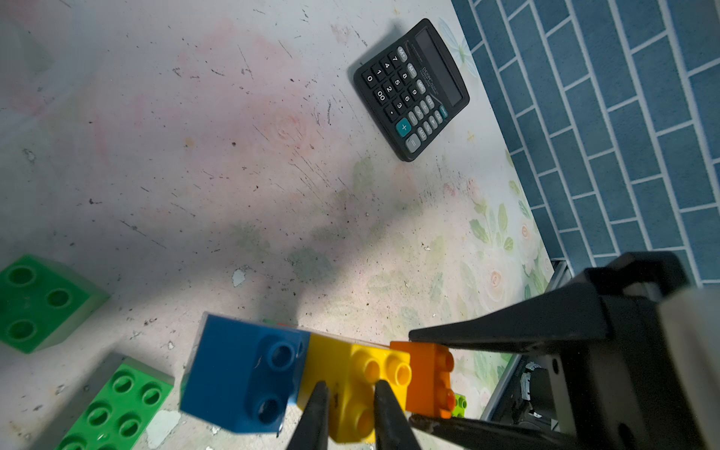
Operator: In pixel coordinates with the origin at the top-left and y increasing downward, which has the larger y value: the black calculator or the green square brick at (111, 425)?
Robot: the green square brick
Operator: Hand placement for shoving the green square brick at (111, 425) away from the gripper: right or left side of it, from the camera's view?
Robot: right
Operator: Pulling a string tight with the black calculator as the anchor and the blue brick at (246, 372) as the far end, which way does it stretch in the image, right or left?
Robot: left
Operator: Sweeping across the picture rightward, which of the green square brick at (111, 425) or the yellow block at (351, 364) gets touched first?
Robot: the green square brick
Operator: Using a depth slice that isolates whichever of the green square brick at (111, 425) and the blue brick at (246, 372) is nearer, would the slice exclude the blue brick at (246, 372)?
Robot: no
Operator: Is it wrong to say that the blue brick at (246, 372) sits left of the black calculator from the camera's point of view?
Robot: no
